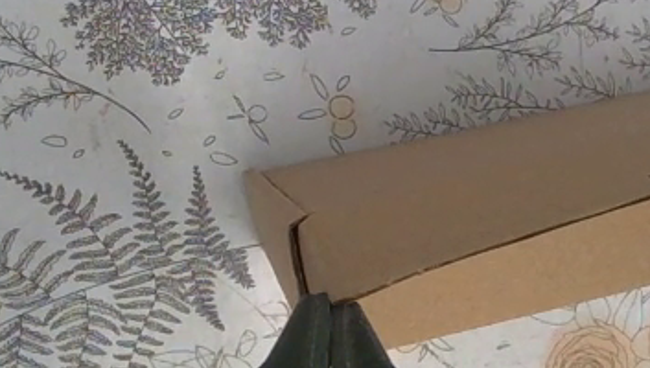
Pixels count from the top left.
What's the camera's distance to the spot at (89, 149) (cm)?
28.8cm
Say the depth of the spot at (501, 78). Report lengths in cm.
30.8cm
Which is nearer to us in this shot, the spot at (599, 286) or the spot at (273, 80)?
the spot at (599, 286)
How far from the camera would you say the spot at (238, 166) is (cm)?
29.5cm
what is distance of the spot at (275, 35) to the camera
Report lengths in cm.
29.6cm
Report the depth value at the spot at (46, 48). Report lengths in cm.
28.5cm
What's the length of the vector from the spot at (275, 35) to the spot at (238, 166) (cm)?
5.0cm
